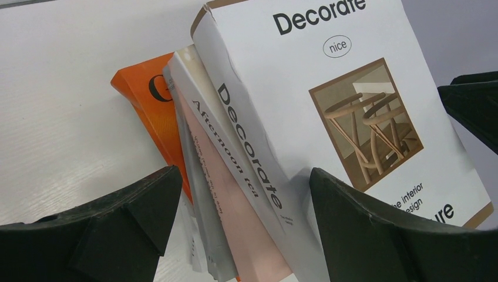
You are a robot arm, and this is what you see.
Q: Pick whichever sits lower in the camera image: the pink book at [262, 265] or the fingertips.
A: The pink book at [262, 265].
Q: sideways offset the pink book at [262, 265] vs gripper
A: Right 1.7 cm.
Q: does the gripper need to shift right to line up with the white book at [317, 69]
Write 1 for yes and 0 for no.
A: 1
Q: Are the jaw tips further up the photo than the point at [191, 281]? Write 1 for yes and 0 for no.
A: 1.
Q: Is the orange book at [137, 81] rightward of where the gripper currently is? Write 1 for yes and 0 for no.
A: 0
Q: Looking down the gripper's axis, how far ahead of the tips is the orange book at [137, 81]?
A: 14.1 cm.
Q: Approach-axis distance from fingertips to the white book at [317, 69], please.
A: 6.2 cm.
